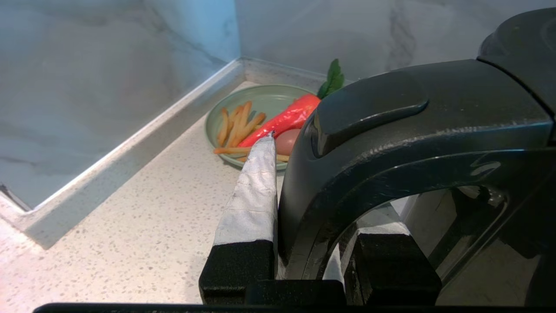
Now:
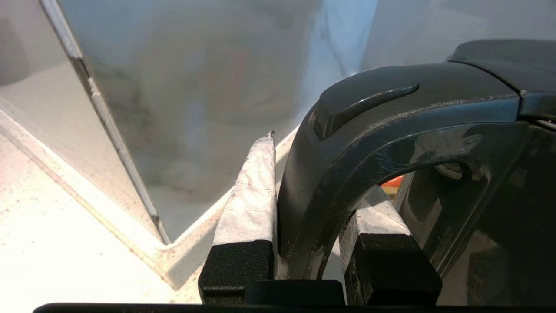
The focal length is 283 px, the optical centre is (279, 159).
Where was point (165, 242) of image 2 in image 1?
[24, 209]
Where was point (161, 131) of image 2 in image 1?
out of view
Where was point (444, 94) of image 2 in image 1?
on the gripper
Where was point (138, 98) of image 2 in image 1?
out of view
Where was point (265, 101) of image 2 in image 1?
[107, 88]
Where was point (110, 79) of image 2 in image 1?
out of view
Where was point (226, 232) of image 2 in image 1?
on the gripper
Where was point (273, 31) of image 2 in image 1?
[90, 30]
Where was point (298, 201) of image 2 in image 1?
on the gripper
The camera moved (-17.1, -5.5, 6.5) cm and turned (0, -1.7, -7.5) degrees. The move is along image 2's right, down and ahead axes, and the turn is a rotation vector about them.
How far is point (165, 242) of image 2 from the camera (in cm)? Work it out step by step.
Same point in image 1: (24, 209)
Lens distortion: small
Corrected for the turn = (24, 209) rotated by (0, 1.7, 7.5) degrees = (35, 175)
Disparity in x = 35 - 165 = -130 px
Pixels from centre = 35 - 279 = -244 px
Depth = (focal length * move right - pixels from centre * move ahead) / disparity = (283 * (-17.1) - (-244) * 6.5) / (-130) = (-4839.3 - (-1586)) / (-130) = -3253.3 / (-130) = 25.0 cm
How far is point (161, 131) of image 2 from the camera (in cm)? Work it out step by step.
Same point in image 1: out of view, so can't triangulate
Depth ≈ 18.2 cm
